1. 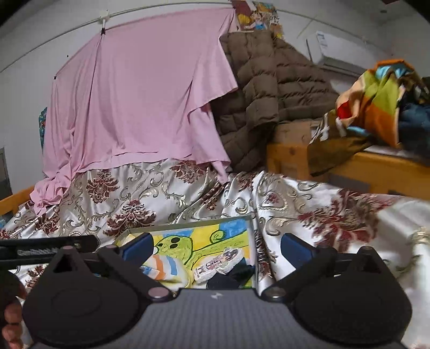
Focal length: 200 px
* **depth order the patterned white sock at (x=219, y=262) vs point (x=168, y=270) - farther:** patterned white sock at (x=219, y=262)
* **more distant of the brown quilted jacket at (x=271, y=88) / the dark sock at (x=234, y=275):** brown quilted jacket
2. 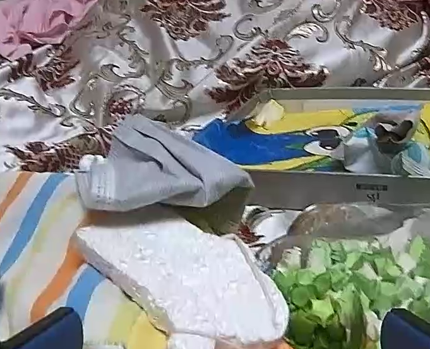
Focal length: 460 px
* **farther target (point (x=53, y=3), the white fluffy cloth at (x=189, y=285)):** point (x=53, y=3)
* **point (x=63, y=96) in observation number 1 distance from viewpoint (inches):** 35.0
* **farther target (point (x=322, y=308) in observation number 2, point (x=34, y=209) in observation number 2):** point (x=34, y=209) in observation number 2
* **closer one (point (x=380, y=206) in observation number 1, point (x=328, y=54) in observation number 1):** point (x=380, y=206) in observation number 1
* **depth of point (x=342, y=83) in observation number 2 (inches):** 25.6
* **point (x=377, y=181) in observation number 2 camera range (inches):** 13.0
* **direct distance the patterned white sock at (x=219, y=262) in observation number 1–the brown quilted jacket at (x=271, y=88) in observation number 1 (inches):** 22.4
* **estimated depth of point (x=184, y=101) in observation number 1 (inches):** 40.9
